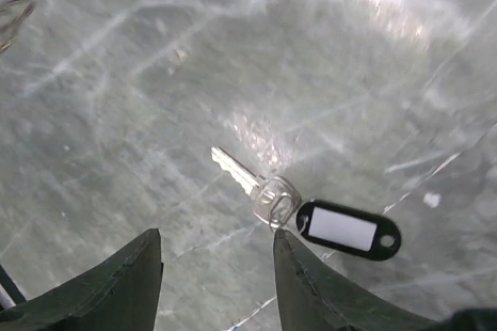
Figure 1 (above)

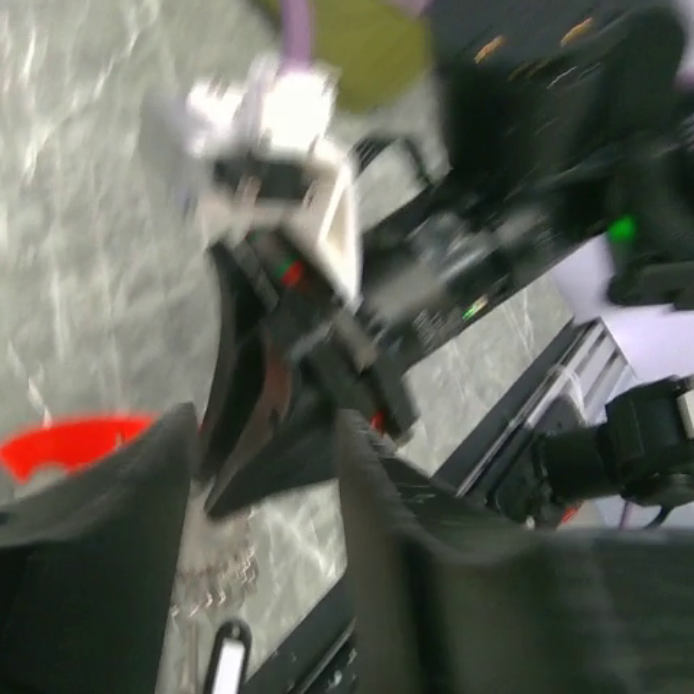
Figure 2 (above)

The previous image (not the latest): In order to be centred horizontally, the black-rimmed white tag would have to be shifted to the left.
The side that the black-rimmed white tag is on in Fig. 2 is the left.
